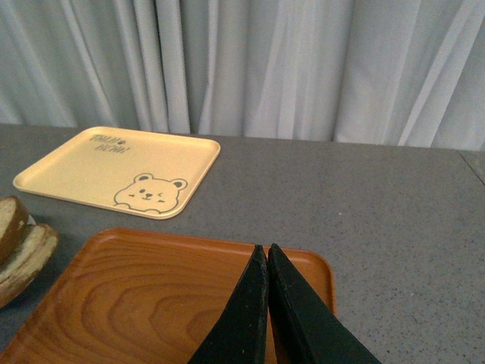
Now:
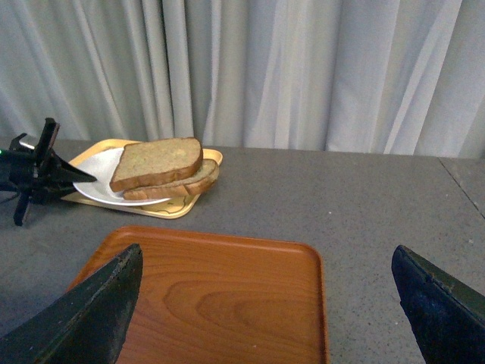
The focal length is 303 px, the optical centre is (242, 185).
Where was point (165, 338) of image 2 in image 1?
out of view
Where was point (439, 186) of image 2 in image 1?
[460, 184]
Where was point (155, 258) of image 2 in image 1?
[142, 266]
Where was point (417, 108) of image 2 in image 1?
[439, 95]
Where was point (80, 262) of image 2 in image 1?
[57, 270]
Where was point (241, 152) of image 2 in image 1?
[241, 142]
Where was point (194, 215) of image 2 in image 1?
[187, 215]
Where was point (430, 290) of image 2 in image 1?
on the gripper
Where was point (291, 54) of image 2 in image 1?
[298, 33]
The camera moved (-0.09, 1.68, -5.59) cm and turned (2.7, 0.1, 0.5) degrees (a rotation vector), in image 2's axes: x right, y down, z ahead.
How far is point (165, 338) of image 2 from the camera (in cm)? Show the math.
In image 1: out of view, so can't triangulate
Depth by eye ≈ 32.2 cm
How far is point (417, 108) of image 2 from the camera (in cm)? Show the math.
In image 1: (439, 95)
Lens distortion: small
Corrected for the turn = (439, 95) rotated by (-2.7, -0.1, -0.5) degrees = (435, 109)
Shift in x = 435 - 417 = 18 px
Pixels from centre = 435 - 242 = 193 px
Depth = (focal length · move right - pixels from centre · move ahead) / shift = (303 · (-0.09) - 193 · (-5.59)) / 18 = (-27.27 - (-1078.87)) / 18 = 1051.6 / 18 = 58.4 cm
